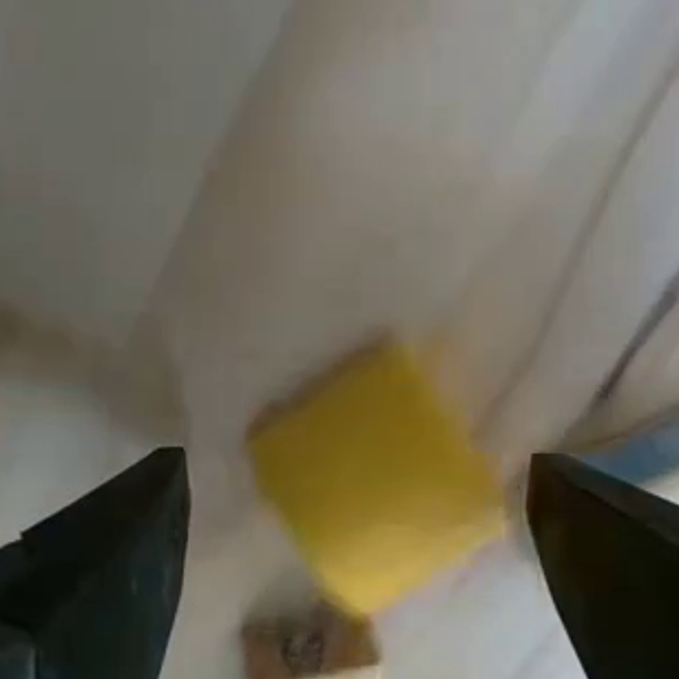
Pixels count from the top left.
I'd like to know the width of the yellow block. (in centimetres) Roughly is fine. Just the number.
3
